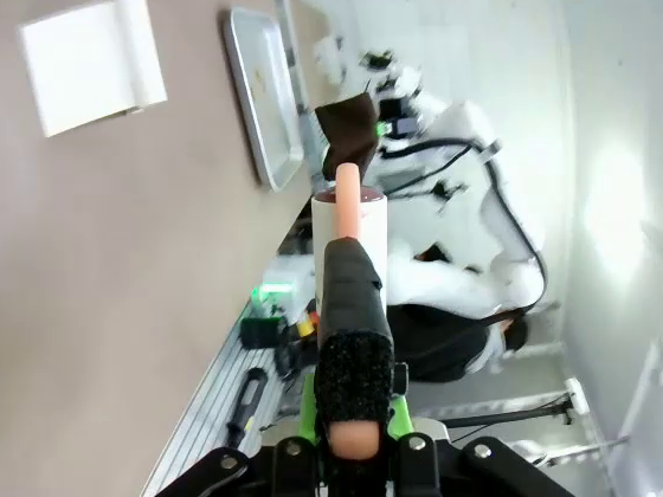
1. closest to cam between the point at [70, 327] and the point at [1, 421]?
point at [1, 421]
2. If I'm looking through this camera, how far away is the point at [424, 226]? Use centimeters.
388.7
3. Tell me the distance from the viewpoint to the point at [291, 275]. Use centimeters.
107.5
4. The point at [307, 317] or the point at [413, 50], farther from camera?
point at [413, 50]
